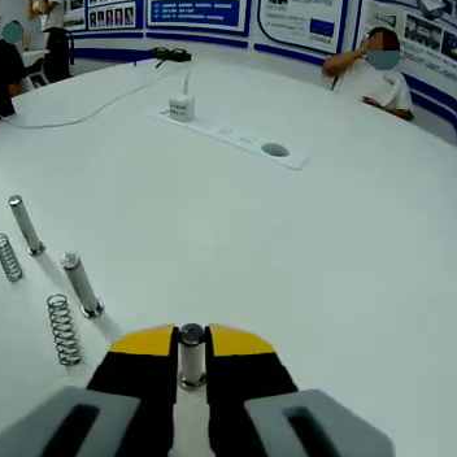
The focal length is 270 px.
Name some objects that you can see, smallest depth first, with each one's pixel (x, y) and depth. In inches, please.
1. metal spring: [66, 342], 6.0 in
2. white power strip: [268, 149], 14.9 in
3. white power adapter: [182, 107], 16.7 in
4. black glasses: [179, 55], 35.2 in

